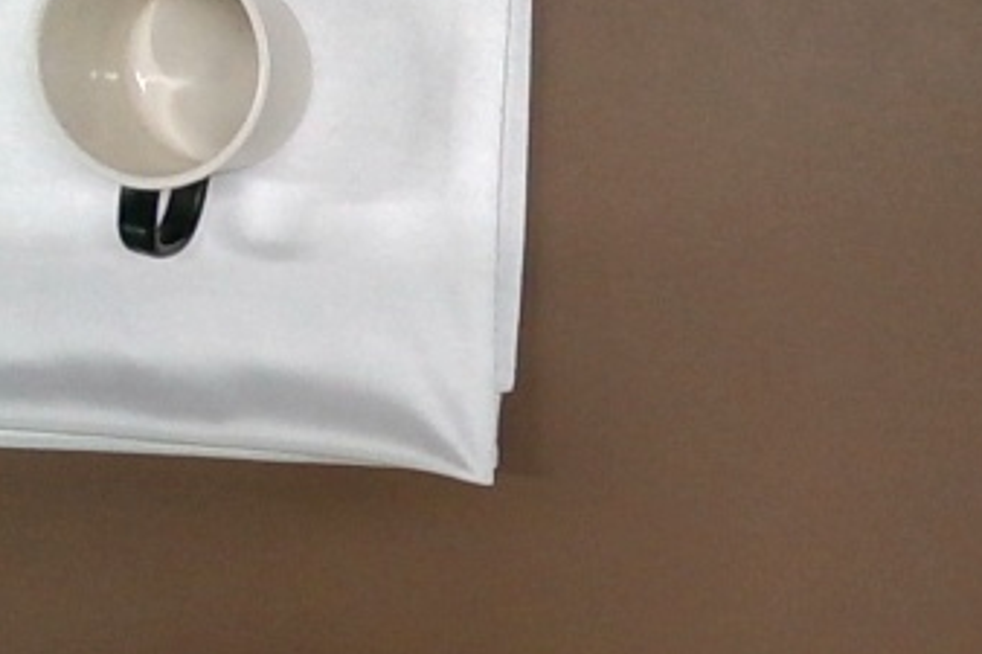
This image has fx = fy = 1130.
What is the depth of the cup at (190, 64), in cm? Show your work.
Real size ≈ 10.5 cm
Edge pixels: (63, 135), (287, 11)
Size in the image = √((287 - 63)² + (135 - 11)²) = 256 px
Distance from the camera = focal length × real size / size in the image = 1130 × 10.5 / 256 = 46.3 cm
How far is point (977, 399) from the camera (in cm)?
51.0
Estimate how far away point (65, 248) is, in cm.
52.4
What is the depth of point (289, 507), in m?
0.545
